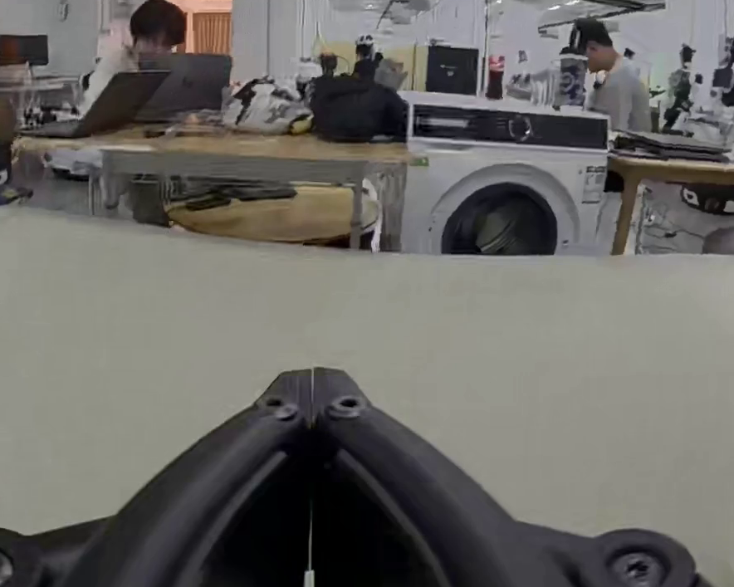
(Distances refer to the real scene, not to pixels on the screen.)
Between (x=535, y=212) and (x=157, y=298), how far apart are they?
1.041 m

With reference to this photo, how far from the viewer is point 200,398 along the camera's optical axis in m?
0.491

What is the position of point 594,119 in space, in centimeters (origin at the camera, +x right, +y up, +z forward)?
(64.4, 43.9, 116.3)

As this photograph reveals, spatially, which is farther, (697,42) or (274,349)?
(697,42)

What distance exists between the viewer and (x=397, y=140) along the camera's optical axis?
119.1 cm

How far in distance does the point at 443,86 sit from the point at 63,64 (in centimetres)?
573.7

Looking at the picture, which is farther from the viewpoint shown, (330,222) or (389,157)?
(330,222)

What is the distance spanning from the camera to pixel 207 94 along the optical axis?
1299 millimetres

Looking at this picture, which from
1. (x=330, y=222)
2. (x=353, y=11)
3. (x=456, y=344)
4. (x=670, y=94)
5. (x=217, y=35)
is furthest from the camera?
(x=353, y=11)

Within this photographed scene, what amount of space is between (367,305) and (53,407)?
468mm

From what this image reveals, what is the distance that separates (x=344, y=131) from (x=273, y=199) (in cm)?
66.6

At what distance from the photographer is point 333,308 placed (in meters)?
0.728

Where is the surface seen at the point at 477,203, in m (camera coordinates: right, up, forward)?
(0.306, 0.237, 1.262)

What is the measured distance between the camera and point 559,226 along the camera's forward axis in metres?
1.294

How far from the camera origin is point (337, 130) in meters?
1.136

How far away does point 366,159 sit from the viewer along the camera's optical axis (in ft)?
3.358

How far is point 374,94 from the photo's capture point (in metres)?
1.121

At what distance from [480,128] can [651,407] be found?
0.846m

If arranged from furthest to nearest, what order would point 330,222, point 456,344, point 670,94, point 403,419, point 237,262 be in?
point 670,94 > point 330,222 > point 237,262 > point 456,344 > point 403,419

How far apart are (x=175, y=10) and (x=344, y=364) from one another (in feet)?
4.919

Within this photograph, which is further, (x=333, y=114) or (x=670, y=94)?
(x=670, y=94)

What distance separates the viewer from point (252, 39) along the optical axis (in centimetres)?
521.6

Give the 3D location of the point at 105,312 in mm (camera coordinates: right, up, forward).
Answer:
(-368, -44, 613)
